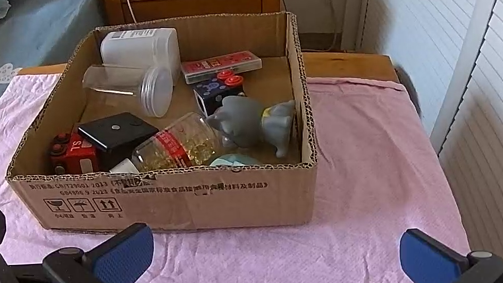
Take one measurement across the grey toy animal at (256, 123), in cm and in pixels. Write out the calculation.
True span ≈ 7.2 cm
Endpoints: (209, 115), (291, 130)
Apparent span = sqrt((291 - 209)^2 + (130 - 115)^2) = 83 px
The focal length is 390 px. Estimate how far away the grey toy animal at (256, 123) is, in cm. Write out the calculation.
Depth = focal length * true span / apparent span = 390 * 7.2 / 83 = 33.8 cm
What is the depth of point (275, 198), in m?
0.283
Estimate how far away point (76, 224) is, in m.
0.296
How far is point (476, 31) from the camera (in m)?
0.554
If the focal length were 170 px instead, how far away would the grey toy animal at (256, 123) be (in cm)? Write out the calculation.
Depth = focal length * true span / apparent span = 170 * 7.2 / 83 = 14.7 cm
